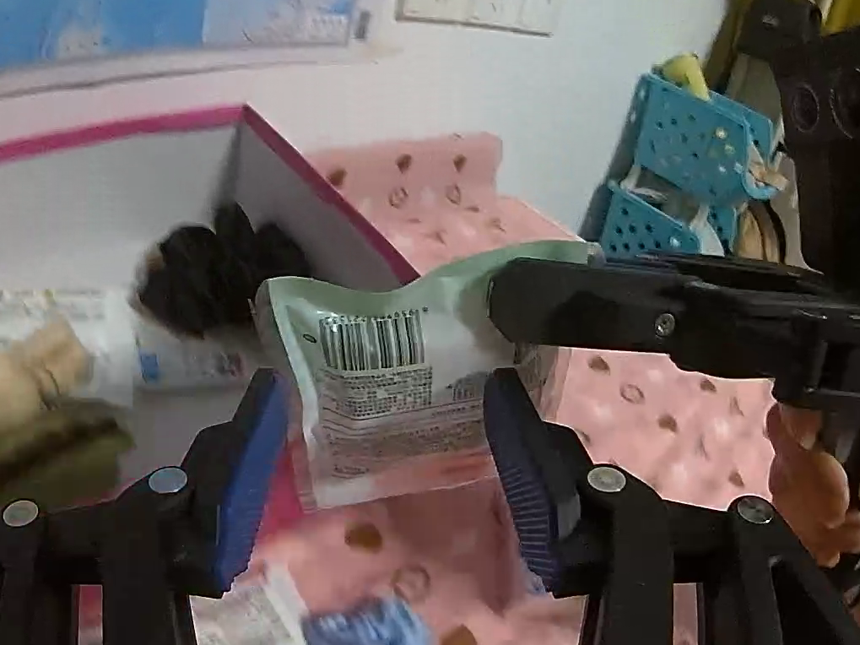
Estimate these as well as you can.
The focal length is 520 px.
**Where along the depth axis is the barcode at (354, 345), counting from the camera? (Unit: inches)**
4.7 inches from the camera.

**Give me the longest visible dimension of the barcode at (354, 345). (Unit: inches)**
Roughly 0.9 inches.

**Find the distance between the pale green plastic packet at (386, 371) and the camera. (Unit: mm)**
Roughly 119 millimetres.

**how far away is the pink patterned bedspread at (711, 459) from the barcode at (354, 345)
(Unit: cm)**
34.8 centimetres

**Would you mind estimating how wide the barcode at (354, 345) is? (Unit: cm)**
Something like 1.3 centimetres.

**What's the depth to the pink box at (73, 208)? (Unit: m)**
Close to 0.307 metres.

